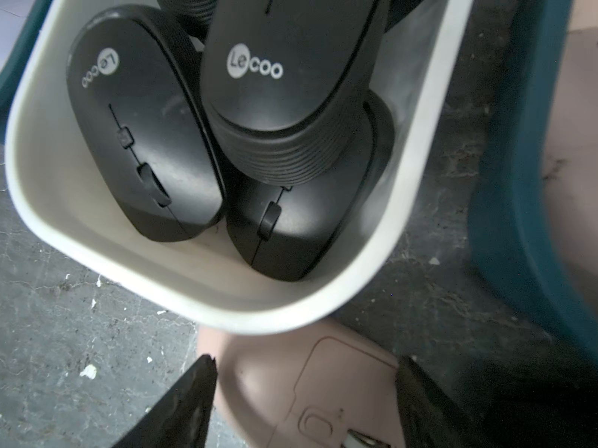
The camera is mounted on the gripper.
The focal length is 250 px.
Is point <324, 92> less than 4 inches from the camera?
Yep.

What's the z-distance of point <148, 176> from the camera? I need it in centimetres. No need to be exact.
Maybe 10 centimetres.

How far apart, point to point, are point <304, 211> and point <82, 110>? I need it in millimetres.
approx 99 millimetres

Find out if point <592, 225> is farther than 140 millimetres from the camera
Nope.

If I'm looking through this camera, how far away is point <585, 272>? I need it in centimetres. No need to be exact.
Its depth is about 8 centimetres.

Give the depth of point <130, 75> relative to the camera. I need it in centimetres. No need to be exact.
Roughly 10 centimetres from the viewpoint.

